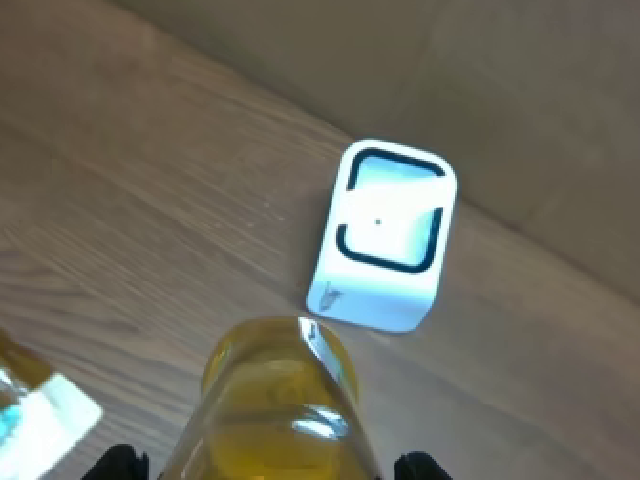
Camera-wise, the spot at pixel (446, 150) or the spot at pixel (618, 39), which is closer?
the spot at pixel (618, 39)

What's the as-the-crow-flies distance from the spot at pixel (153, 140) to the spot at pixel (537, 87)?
309 mm

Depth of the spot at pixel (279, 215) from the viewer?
520 mm

